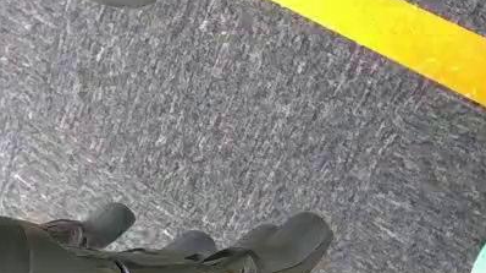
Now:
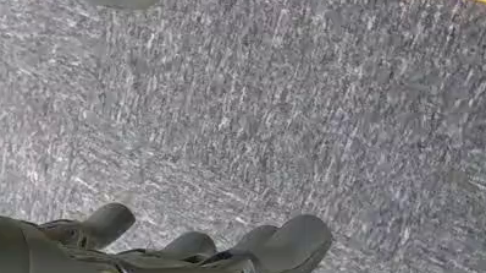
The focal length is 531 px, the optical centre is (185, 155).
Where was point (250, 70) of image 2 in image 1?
[190, 95]
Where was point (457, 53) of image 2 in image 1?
[372, 105]
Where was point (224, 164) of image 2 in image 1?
[156, 179]
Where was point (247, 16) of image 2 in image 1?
[191, 44]
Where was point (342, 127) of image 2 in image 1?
[267, 159]
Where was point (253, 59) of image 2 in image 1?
[193, 85]
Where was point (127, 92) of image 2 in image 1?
[73, 99]
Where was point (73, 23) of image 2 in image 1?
[28, 26]
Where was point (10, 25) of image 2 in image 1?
out of view
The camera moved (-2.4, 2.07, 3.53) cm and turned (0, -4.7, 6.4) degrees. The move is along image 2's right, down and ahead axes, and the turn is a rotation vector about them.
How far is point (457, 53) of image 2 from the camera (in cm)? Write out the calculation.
Same point in image 1: (372, 105)
Lens distortion: small
Corrected for the turn = (372, 105) rotated by (0, 4.7, -6.4) degrees = (415, 80)
Disparity in x = 415 - 457 = -42 px
Pixels from centre = 415 - 185 = 230 px
Depth = (focal length * move right - pixels from centre * move ahead) / disparity = (531 * (-2.4) - 230 * 3.53) / (-42) = (-1274.4 - 811.9) / (-42) = -2086.3 / (-42) = 49.7 cm
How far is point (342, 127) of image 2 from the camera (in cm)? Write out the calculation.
Same point in image 1: (267, 159)
Lens distortion: small
Corrected for the turn = (267, 159) rotated by (0, 4.7, -6.4) degrees = (312, 147)
Disparity in x = 312 - 342 = -30 px
Pixels from centre = 312 - 185 = 127 px
Depth = (focal length * move right - pixels from centre * move ahead) / disparity = (531 * (-2.4) - 127 * 3.53) / (-30) = (-1274.4 - 448.31) / (-30) = -1722.71 / (-30) = 57.4 cm
